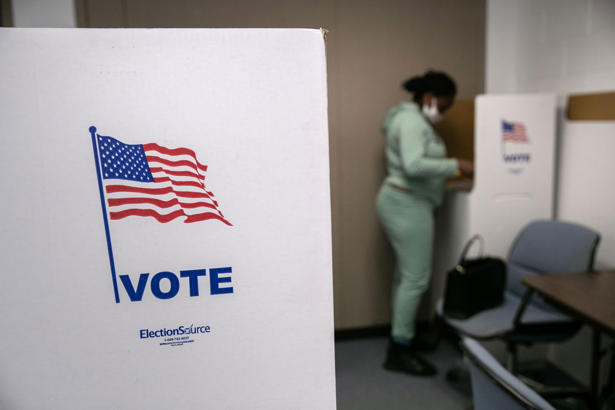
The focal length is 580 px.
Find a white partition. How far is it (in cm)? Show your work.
Pixel: (500, 179)
Edge pixels: (430, 311), (542, 94)
Size in pixels = √((542 − 430)² + (311 − 94)²) = 244 px
Physical size ≈ 128.5 cm
Distance from the camera = focal length × physical size / size in pixels = 580 × 128.5 / 244 = 305.5 cm
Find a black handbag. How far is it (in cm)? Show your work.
Pixel: (474, 284)
Edge pixels: (454, 318), (484, 240)
Size in pixels = √((484 − 454)² + (318 − 240)²) = 84 px
Physical size ≈ 39.7 cm
Distance from the camera = focal length × physical size / size in pixels = 580 × 39.7 / 84 = 274.1 cm
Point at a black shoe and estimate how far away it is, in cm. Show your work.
Pixel: (407, 361)
Edge pixels: (387, 353), (436, 372)
Size in pixels = √((436 − 387)² + (372 − 353)²) = 53 px
Physical size ≈ 28.4 cm
Distance from the camera = focal length × physical size / size in pixels = 580 × 28.4 / 53 = 310.8 cm
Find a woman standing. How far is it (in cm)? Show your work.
Pixel: (413, 203)
Edge pixels: (401, 370), (425, 73)
Size in pixels = √((425 − 401)² + (370 − 73)²) = 298 px
Physical size ≈ 156.5 cm
Distance from the camera = focal length × physical size / size in pixels = 580 × 156.5 / 298 = 304.6 cm
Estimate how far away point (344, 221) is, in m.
3.456
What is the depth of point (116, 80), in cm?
126.6
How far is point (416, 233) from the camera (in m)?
3.039
